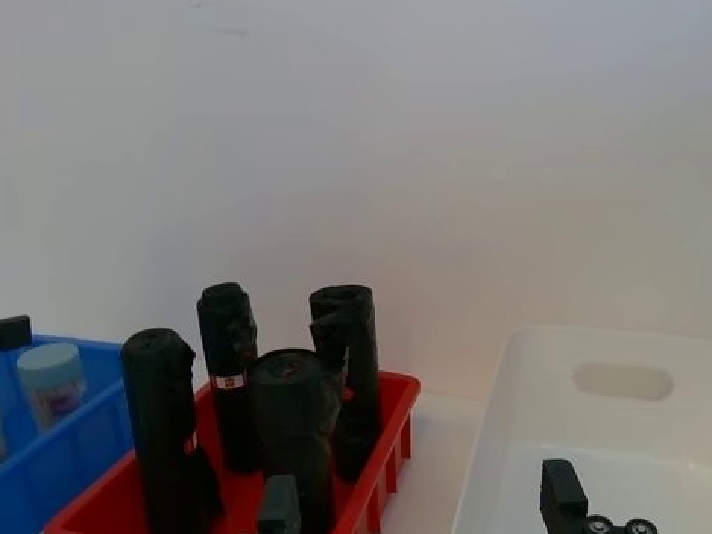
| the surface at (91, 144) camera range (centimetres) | 66.8 |
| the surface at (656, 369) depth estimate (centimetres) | 46.6 |
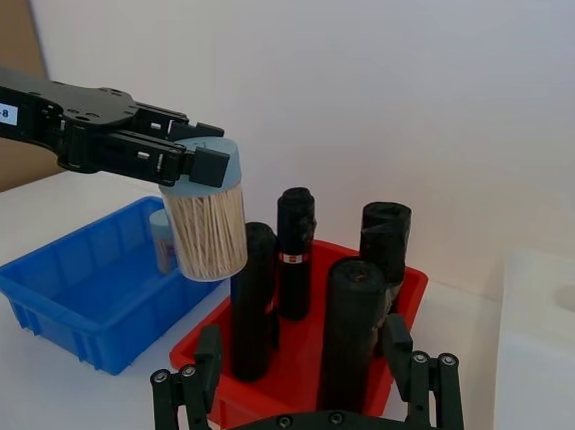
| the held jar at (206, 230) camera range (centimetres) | 23.2 |
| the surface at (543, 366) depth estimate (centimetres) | 41.7 |
